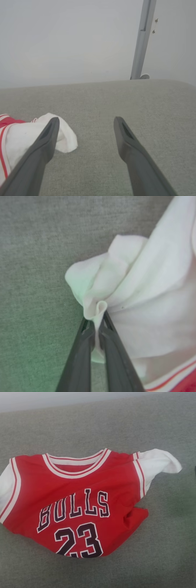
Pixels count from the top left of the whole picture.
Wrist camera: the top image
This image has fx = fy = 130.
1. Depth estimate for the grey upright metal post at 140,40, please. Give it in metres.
about 0.575 metres
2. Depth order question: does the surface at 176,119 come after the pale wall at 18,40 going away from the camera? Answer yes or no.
no
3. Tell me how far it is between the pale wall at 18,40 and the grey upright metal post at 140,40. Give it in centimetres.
about 47.3 centimetres
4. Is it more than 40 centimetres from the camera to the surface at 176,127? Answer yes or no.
no
